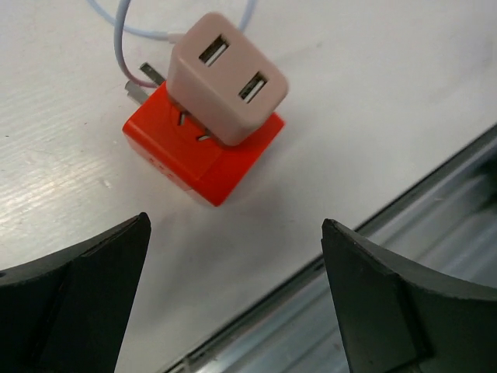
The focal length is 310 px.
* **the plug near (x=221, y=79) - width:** 4.0 cm
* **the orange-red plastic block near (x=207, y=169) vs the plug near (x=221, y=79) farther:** The orange-red plastic block
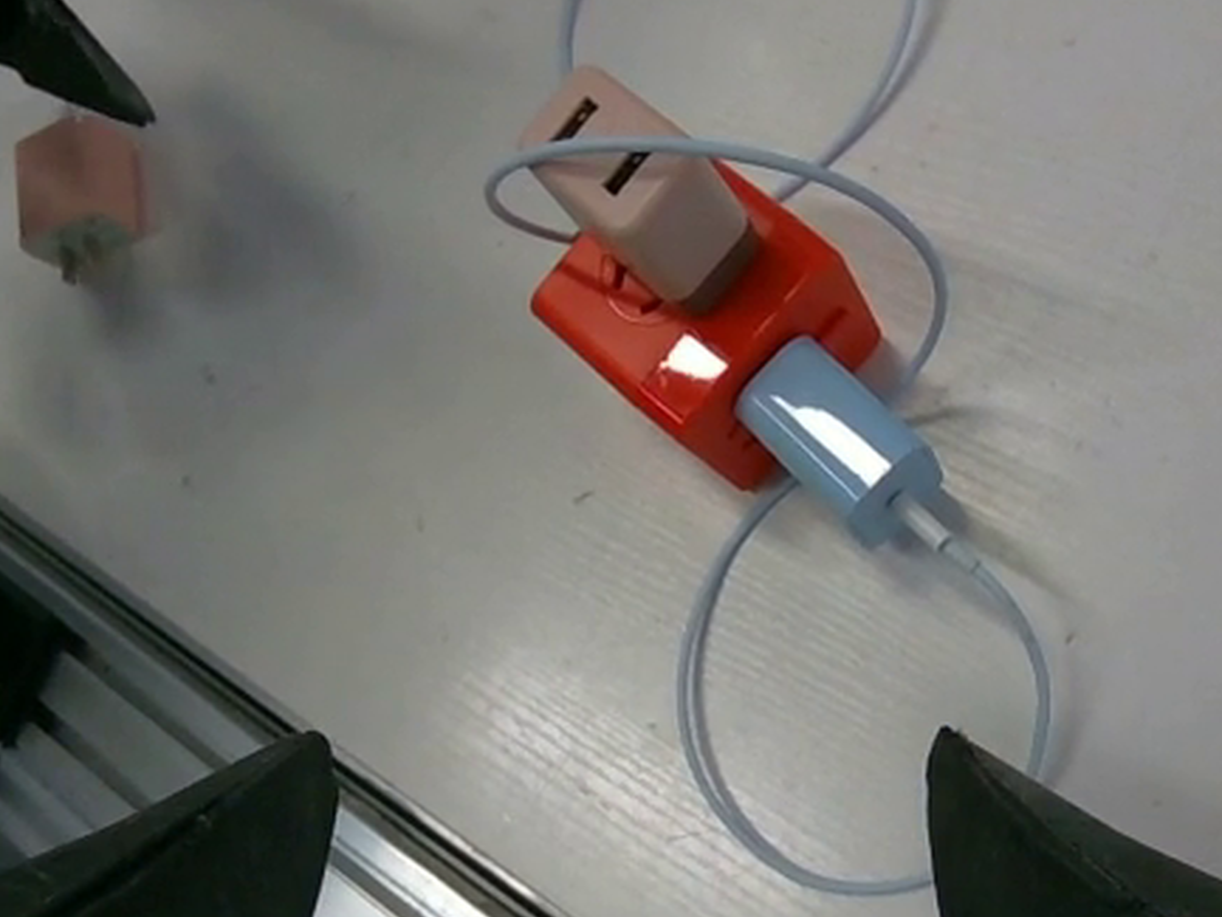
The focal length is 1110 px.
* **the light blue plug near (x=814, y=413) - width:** 2.7 cm
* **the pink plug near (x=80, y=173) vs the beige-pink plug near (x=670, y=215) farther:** The pink plug
